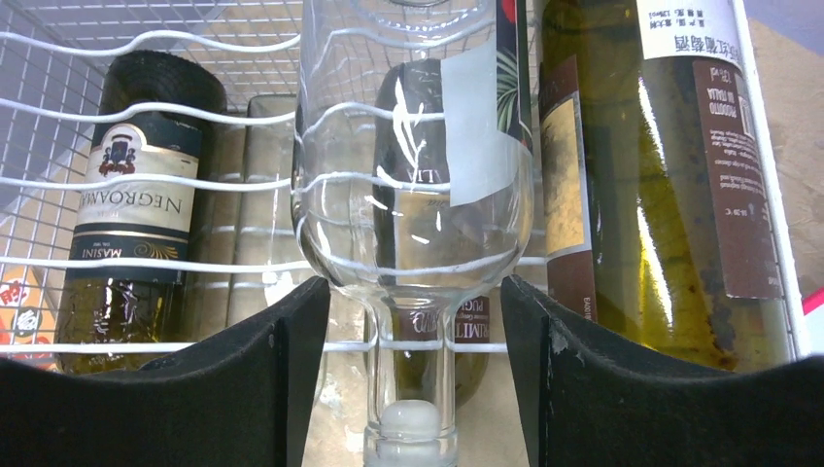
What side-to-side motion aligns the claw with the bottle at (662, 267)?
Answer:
right: 7.7 cm
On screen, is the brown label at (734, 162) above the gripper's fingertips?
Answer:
yes
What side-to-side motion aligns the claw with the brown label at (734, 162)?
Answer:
right: 10.1 cm
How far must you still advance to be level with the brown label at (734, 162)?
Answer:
2.0 cm
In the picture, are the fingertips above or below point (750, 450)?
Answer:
above
